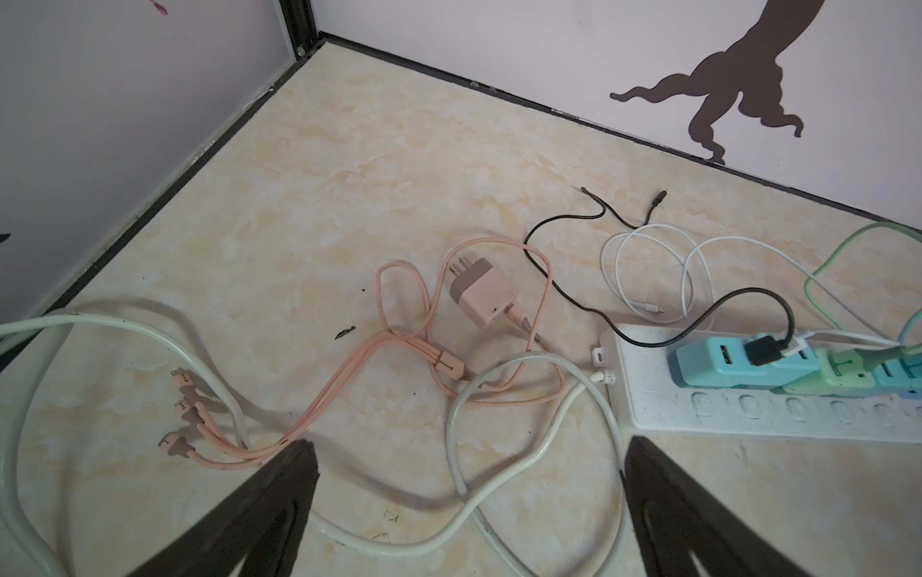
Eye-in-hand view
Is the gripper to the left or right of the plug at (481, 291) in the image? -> left
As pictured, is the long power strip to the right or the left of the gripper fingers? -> right
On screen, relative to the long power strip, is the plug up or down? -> up
